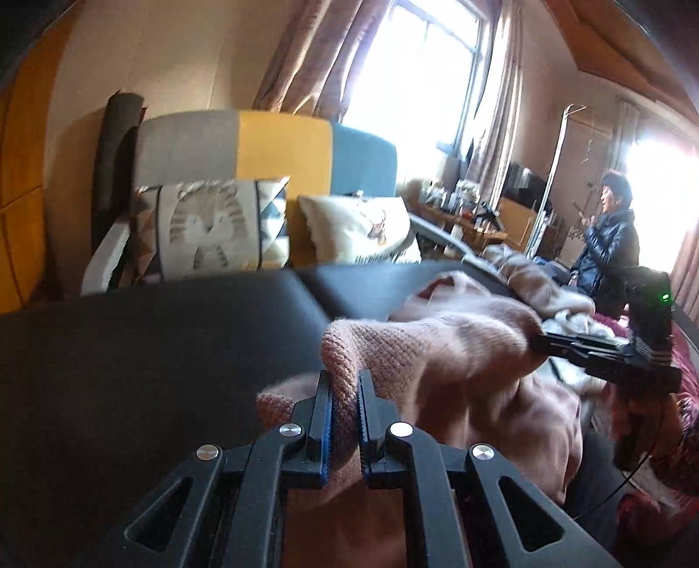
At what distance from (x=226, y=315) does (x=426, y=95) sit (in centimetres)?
184.1

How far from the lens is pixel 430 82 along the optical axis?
1.288 meters

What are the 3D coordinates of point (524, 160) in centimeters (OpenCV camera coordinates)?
(186.8, -149.3, 205.0)

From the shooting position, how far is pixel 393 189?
1.202m

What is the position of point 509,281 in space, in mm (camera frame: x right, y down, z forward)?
(487, -67, 689)

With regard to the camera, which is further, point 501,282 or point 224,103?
point 224,103

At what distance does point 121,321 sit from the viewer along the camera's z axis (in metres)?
0.285

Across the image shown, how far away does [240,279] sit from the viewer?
0.435m

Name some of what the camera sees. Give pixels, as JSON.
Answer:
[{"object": "dark jacket", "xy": [607, 244]}, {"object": "pink knitted sweater", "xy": [459, 363]}]

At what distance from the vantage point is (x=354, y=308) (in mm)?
450

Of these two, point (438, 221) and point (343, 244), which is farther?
point (438, 221)

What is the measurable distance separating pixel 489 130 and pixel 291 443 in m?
2.182

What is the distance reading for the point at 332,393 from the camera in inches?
4.06

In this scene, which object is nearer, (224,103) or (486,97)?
(224,103)

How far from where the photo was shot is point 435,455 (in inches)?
2.50

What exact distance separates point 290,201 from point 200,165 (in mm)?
360

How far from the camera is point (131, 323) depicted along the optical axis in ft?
0.955

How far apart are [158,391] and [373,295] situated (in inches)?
15.18
